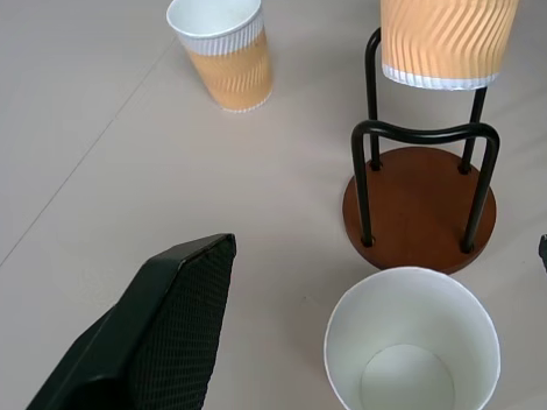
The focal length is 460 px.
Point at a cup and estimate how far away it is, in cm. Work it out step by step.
Position in the image: (215, 18)
Opposite edges: (193, 64), (263, 23)
Size in pixels = √((263 − 193)² + (64 − 23)²) = 81 px
Real size ≈ 6.2 cm
Depth = focal length × real size / size in pixels = 460 × 6.2 / 81 = 35.2 cm
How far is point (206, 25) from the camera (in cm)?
36.0
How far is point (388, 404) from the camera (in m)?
0.252
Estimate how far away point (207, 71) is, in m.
0.352
